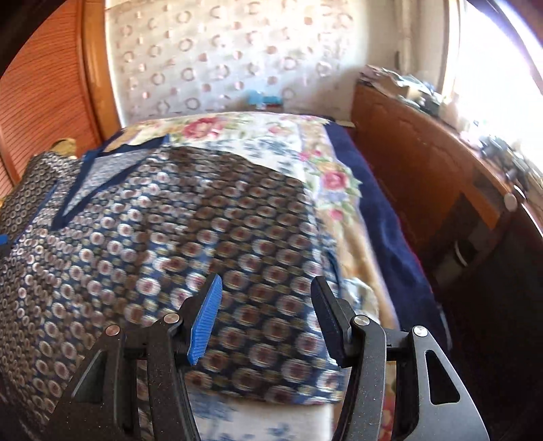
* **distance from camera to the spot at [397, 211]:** 1.17 meters
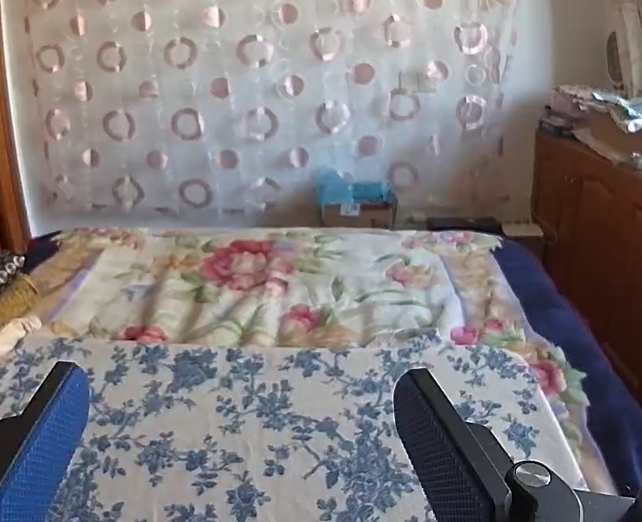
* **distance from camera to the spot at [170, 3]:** 1.84 meters
